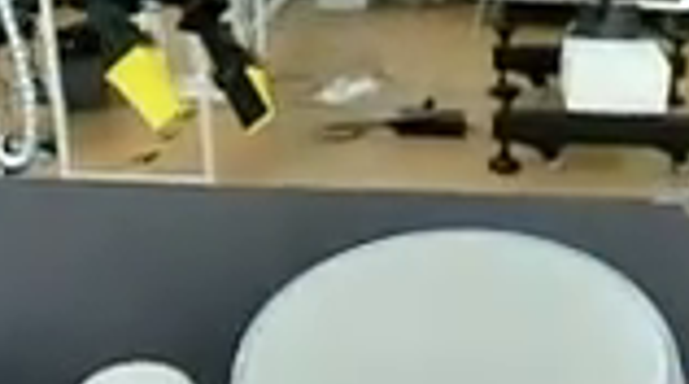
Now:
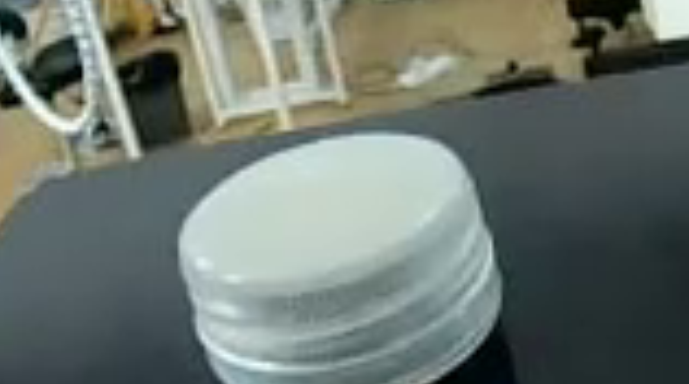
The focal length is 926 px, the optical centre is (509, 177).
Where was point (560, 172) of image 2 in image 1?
hidden
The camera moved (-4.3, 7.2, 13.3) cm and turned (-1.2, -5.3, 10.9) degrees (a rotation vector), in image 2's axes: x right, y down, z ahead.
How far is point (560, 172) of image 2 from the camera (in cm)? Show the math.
Match in image 1: hidden, so can't triangulate
Depth by eye ~ 55.4 cm
